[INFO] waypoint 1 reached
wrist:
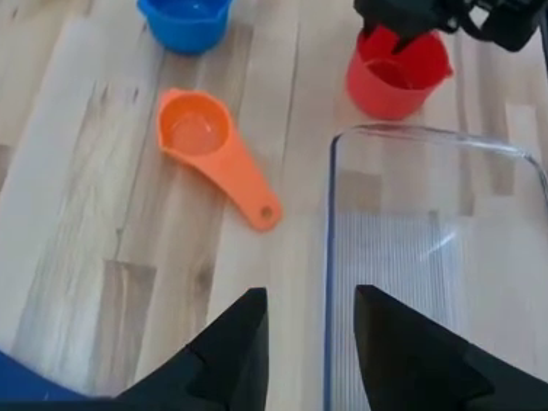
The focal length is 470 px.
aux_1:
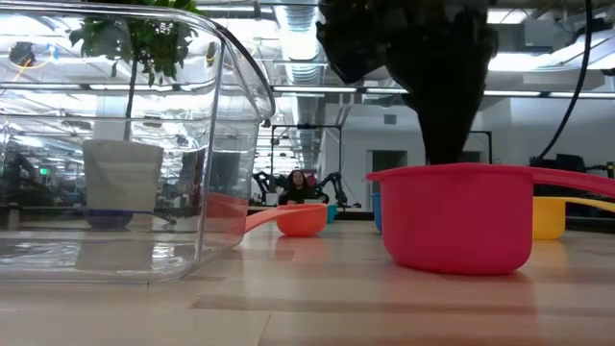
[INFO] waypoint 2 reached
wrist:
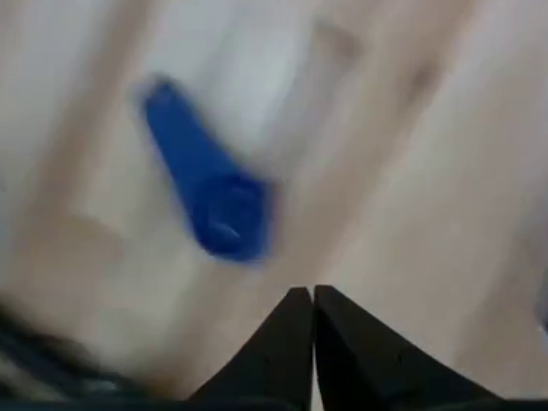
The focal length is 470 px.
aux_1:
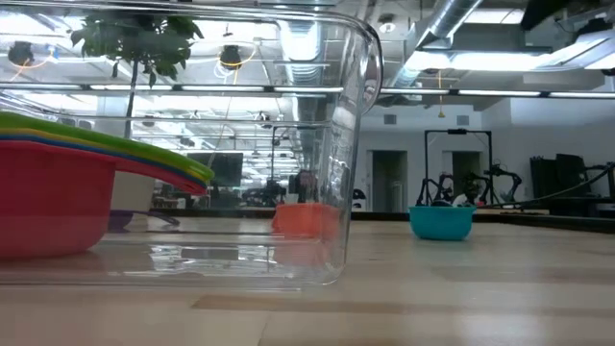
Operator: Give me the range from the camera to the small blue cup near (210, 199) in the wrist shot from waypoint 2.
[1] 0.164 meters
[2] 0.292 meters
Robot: [2]
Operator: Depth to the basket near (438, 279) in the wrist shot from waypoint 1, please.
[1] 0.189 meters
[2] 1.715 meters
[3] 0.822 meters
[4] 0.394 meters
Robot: [4]
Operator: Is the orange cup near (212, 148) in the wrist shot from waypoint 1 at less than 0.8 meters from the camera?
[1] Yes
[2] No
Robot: [1]
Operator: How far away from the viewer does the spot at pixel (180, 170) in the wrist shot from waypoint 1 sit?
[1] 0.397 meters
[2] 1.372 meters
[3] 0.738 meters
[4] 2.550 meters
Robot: [1]
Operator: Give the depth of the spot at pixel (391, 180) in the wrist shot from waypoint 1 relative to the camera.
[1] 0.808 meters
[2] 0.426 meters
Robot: [2]
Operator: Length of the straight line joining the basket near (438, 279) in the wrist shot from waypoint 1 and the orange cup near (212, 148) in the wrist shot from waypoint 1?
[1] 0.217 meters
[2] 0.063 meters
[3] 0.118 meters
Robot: [1]
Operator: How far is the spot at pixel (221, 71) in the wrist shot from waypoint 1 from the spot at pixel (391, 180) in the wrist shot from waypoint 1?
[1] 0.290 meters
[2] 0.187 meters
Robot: [2]
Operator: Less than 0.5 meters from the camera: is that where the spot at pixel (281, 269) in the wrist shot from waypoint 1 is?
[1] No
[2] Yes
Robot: [2]
